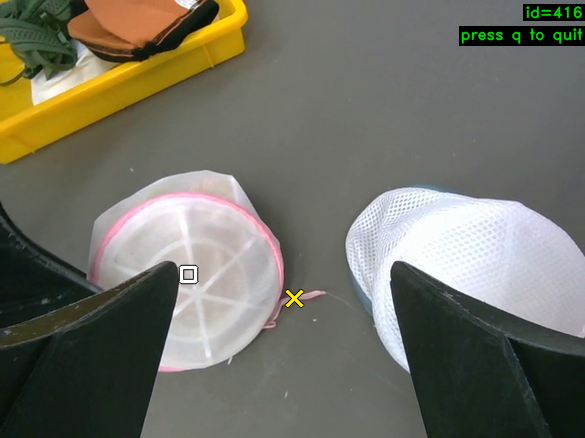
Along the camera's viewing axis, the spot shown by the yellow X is 14.0 inches out.
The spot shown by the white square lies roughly 6.8 inches from the fingertips.
